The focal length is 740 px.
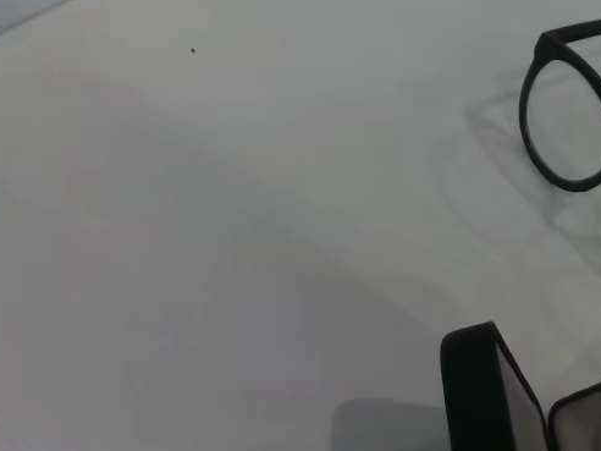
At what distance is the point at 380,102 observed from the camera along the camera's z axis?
349mm

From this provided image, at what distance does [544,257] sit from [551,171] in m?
0.045

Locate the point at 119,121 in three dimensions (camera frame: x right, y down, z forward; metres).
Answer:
(-0.079, -0.045, 0.325)

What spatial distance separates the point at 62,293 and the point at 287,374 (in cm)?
8.6

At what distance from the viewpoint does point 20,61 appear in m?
0.341

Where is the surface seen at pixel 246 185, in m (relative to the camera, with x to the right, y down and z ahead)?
(-0.023, -0.017, 0.311)

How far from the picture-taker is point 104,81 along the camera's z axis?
1.112 ft

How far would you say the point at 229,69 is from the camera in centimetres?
35.2

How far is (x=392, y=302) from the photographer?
28.2 cm

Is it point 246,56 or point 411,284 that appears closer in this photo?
point 411,284

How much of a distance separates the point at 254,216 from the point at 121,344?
0.242ft

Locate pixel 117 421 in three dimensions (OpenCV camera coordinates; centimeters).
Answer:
(-5.9, 6.3, 24.5)

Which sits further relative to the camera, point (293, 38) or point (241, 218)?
point (293, 38)

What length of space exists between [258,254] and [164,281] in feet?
0.123

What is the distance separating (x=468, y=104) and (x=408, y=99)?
2.9cm

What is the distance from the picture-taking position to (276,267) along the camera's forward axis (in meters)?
0.287

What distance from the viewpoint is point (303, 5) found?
1.271 ft

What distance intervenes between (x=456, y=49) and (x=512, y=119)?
0.053 meters

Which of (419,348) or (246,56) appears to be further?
(246,56)

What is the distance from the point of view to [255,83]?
0.348 m

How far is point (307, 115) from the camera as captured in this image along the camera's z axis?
339 millimetres
